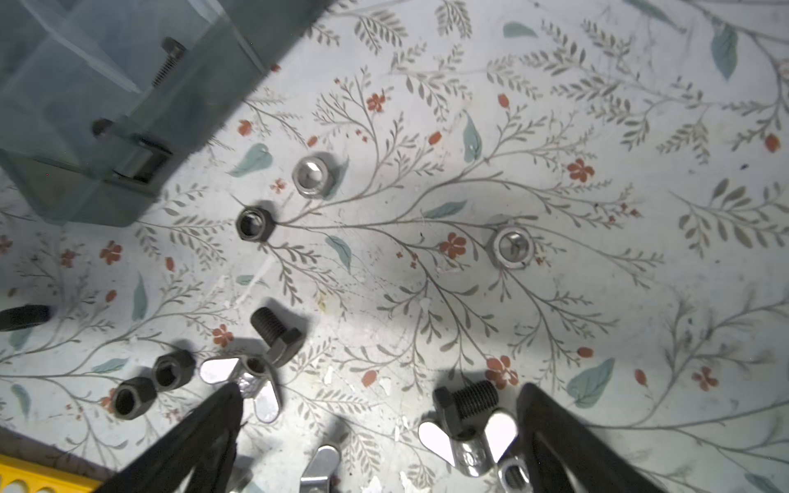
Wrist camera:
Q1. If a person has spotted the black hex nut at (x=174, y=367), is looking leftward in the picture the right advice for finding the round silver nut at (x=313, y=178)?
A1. No

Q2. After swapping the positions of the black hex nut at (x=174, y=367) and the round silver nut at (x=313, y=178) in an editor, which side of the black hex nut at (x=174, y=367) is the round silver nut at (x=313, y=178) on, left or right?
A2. Left

